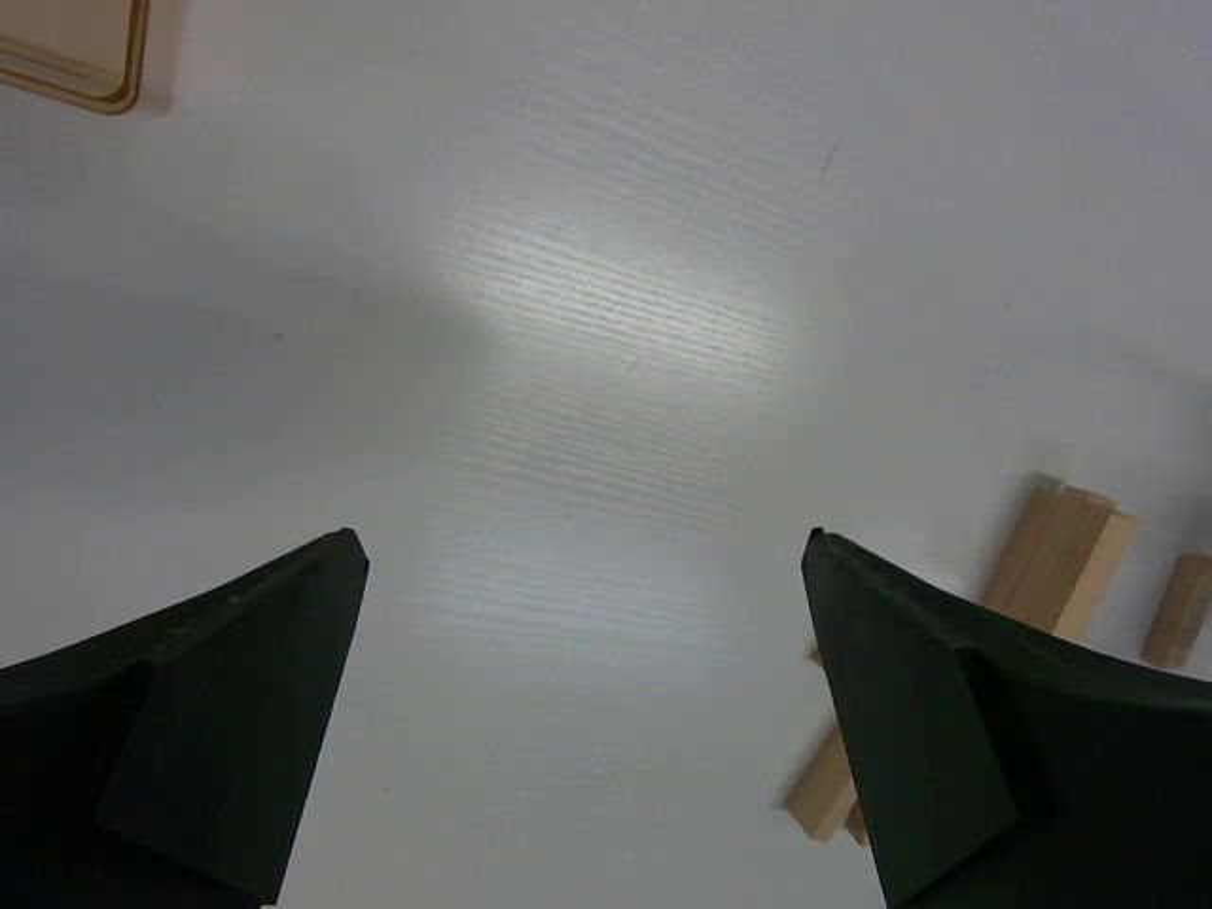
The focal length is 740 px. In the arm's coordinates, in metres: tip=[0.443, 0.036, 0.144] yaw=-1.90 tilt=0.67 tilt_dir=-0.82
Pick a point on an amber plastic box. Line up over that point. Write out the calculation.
Amber plastic box: at (67, 48)
Where the gripper would land: (462, 409)
Offset right in the picture: about -0.099 m
Offset up in the picture: about 0.111 m
Picture right, in the arm's axes = (cos(yaw), sin(yaw)) = (cos(-1.90), sin(-1.90)) = (-0.323, -0.946)
Picture up, in the arm's axes = (-sin(yaw), cos(yaw)) = (0.946, -0.323)
Move = offset right * picture right + offset up * picture up = -0.099 * (-0.323, -0.946) + 0.111 * (0.946, -0.323) = (0.137, 0.058) m
Goal = tip + move = (0.443, 0.036) + (0.137, 0.058) = (0.580, 0.094) m
Distance to move = sqrt(0.137^2 + 0.058^2) = 0.149 m
Lined up before moving (within 0.02 m)? 0.149 >= 0.02, so no
